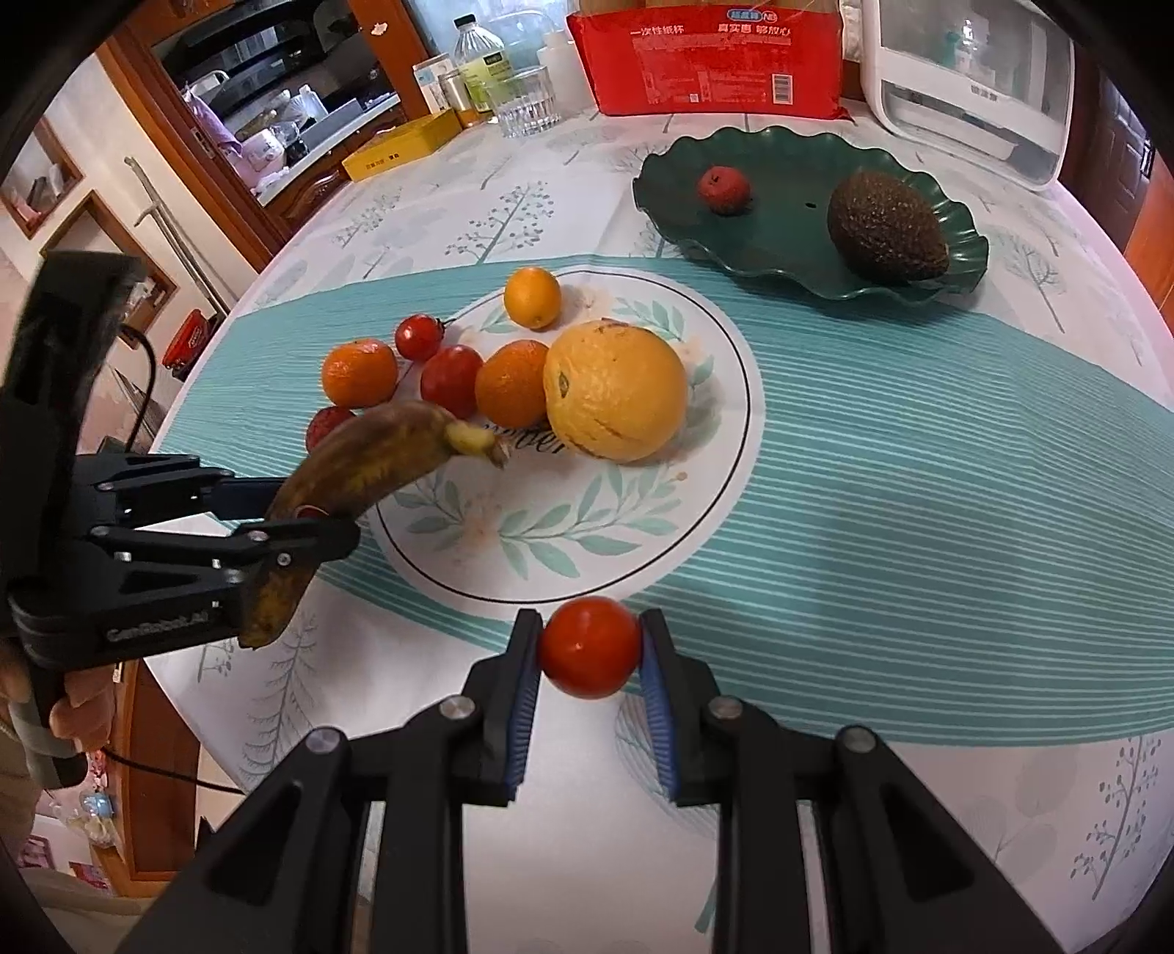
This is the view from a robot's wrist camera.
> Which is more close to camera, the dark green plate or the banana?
The banana.
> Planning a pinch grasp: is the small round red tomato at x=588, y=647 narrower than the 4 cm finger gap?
Yes.
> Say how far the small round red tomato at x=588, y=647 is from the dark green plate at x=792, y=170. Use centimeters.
35.7 cm.
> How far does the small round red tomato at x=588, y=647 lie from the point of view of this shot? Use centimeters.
10.2 cm.
